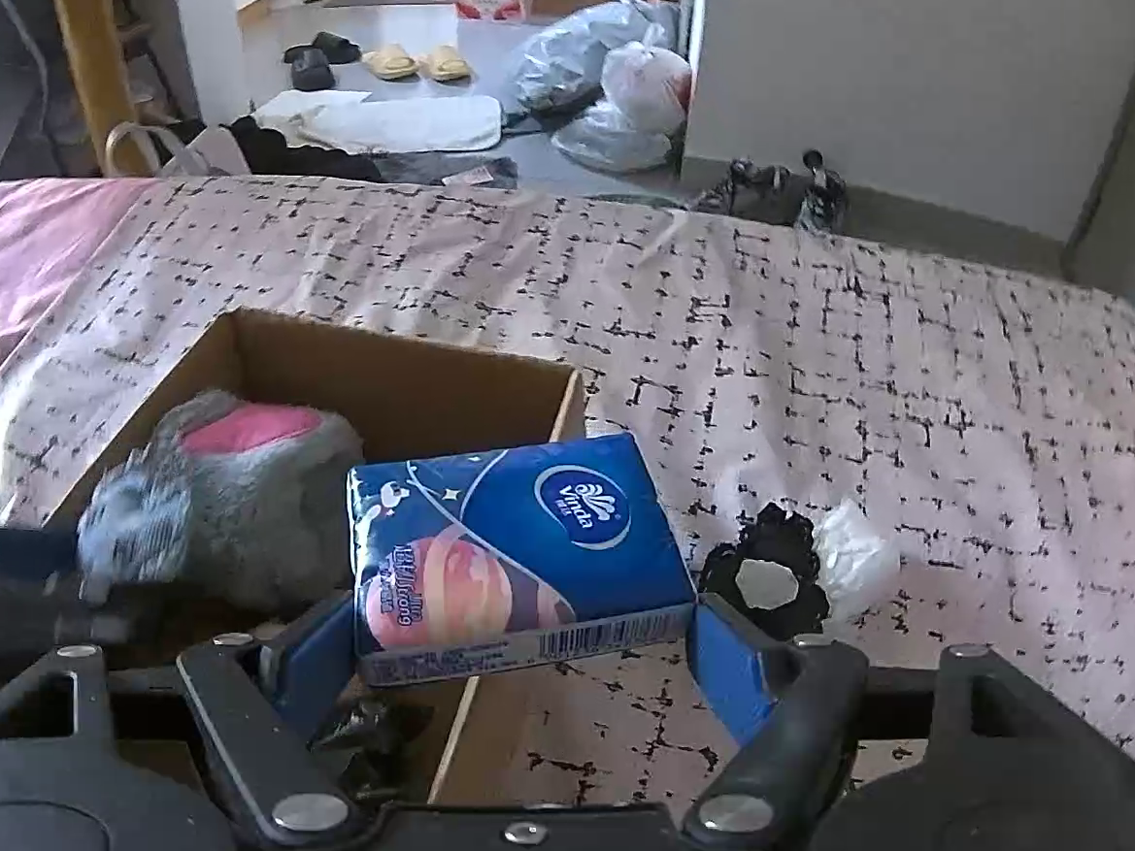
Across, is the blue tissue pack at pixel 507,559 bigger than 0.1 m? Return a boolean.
false

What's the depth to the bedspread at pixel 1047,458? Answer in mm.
338 mm

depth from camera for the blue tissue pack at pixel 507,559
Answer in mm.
136 mm

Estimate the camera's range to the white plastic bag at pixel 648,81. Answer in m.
1.309 m

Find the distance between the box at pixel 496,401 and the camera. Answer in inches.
10.7 in

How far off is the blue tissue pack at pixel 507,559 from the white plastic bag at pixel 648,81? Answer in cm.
139.7 cm

